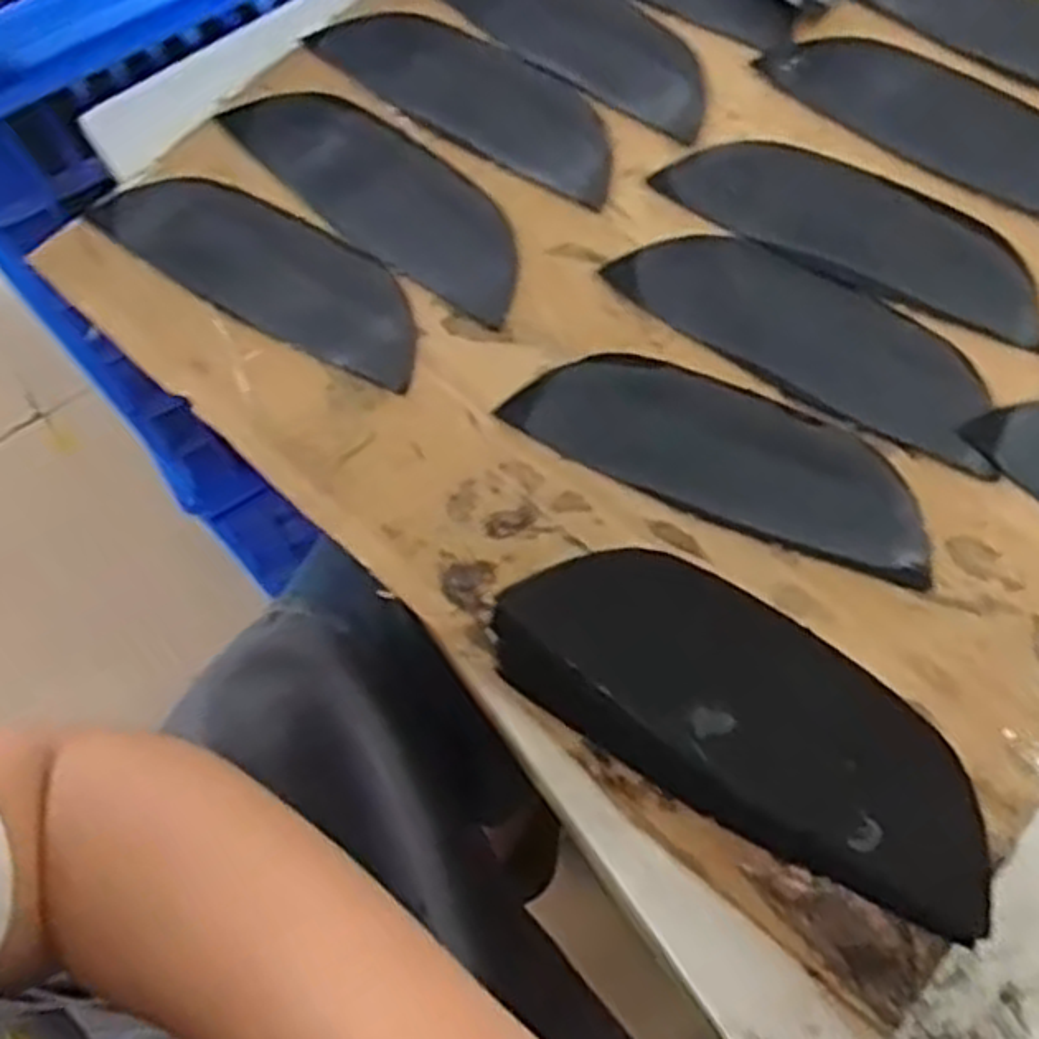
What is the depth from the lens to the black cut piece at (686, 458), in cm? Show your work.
Opposite edges: (497, 411), (931, 567)
Physical span across the view ≈ 15.6 cm
Span in the image = √((931 - 497)² + (567 - 411)²) = 461 px
Focal length ≈ 1080 px
Depth = focal length · physical span / span in the image = 1080 · 15.6 / 461 = 36.5 cm
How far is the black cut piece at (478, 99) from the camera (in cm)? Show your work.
Opposite edges: (310, 38), (608, 194)
Physical span across the view ≈ 13.4 cm
Span in the image = √((608 - 310)² + (194 - 38)²) = 336 px
Depth = focal length · physical span / span in the image = 1080 · 13.4 / 336 = 43.1 cm
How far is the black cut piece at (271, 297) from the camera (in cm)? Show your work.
Opposite edges: (98, 204), (414, 366)
Physical span across the view ≈ 13.4 cm
Span in the image = √((414 - 98)² + (366 - 204)²) = 355 px
Depth = focal length · physical span / span in the image = 1080 · 13.4 / 355 = 40.8 cm
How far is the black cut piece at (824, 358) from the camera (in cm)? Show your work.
Opposite edges: (632, 253), (979, 414)
Physical span across the view ≈ 13.5 cm
Span in the image = √((979 - 632)² + (414 - 253)²) = 383 px
Depth = focal length · physical span / span in the image = 1080 · 13.5 / 383 = 38.1 cm
